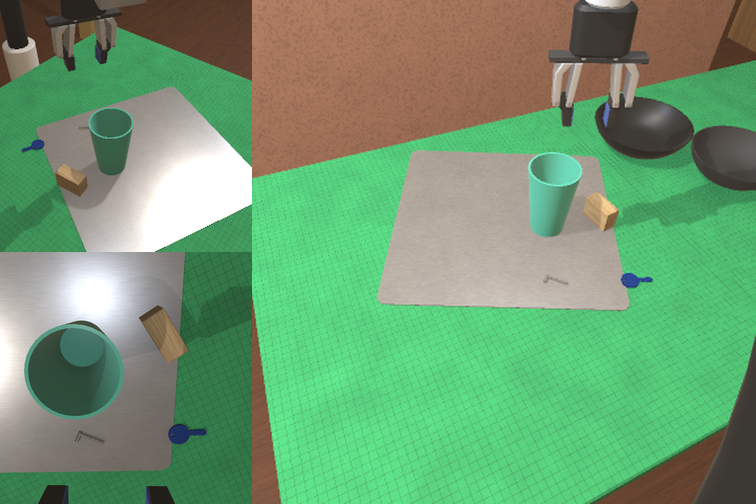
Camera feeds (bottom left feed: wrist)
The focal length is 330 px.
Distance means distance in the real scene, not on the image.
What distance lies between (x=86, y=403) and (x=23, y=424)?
0.140m

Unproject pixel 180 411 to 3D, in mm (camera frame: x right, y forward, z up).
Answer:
(66, 397, -41)

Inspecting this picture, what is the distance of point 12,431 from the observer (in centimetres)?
38.6

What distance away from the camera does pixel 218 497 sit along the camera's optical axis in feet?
1.437

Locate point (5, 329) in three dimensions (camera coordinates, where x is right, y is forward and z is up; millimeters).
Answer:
(-132, 350, 53)

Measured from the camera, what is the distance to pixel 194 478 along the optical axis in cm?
42.7

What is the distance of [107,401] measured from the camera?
10.43 inches

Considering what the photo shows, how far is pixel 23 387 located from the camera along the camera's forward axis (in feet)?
1.218

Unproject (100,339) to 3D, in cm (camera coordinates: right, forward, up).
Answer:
(-2.9, 35.8, 4.3)

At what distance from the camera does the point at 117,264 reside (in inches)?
13.38

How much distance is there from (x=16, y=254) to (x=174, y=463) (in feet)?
1.006

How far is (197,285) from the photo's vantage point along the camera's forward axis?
0.355 m

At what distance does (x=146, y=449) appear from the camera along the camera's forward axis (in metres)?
0.407

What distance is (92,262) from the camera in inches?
13.28
